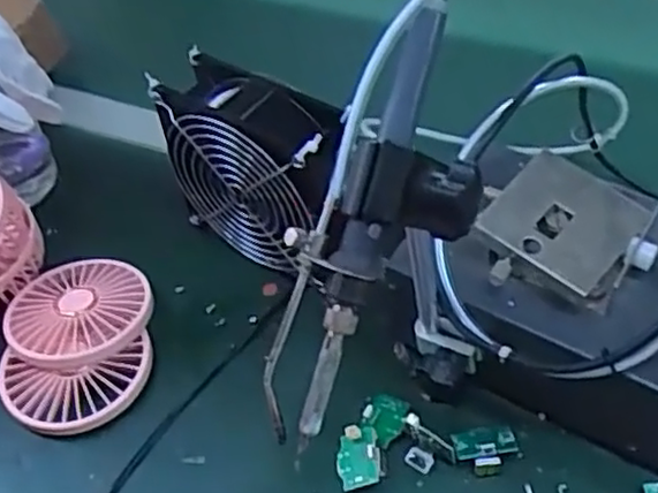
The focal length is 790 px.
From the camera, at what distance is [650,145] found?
0.708m

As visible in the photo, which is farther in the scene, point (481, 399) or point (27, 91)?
point (27, 91)

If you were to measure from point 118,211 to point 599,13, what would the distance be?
1.245 feet

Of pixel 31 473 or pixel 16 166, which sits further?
pixel 16 166

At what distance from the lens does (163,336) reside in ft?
1.574

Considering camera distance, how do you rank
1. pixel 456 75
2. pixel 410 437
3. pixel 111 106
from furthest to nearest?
pixel 456 75, pixel 111 106, pixel 410 437

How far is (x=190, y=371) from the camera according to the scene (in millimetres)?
464

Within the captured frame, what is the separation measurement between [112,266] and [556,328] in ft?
0.890

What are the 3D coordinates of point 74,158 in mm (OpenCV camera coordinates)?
(-188, -65, 574)

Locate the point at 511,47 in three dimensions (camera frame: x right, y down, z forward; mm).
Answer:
(144, -157, 625)

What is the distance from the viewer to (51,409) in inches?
17.34

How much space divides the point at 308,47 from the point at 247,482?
17.94 inches

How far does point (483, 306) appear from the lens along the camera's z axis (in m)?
0.393

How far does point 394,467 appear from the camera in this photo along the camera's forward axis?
1.355 feet

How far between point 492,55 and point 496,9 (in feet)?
0.217

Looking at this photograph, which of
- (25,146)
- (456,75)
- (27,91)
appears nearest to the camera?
(27,91)

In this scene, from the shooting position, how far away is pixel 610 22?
1.931ft

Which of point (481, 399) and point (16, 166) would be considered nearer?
point (481, 399)

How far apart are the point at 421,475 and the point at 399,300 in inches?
3.71

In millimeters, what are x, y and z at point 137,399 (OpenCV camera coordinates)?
(-110, 88, 451)

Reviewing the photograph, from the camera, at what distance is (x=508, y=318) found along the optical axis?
1.269 ft

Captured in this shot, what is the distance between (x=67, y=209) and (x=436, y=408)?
1.021 ft

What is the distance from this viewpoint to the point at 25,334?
0.461m
